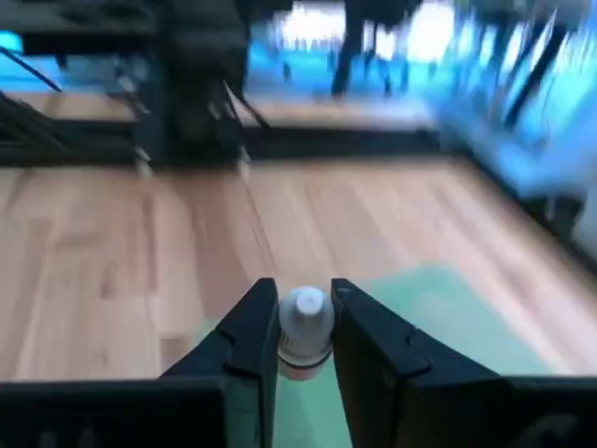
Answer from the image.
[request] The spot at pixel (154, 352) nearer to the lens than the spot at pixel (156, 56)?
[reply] yes
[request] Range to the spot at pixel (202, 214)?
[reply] 38.3 cm
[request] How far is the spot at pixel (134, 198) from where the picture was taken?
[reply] 38.3 cm
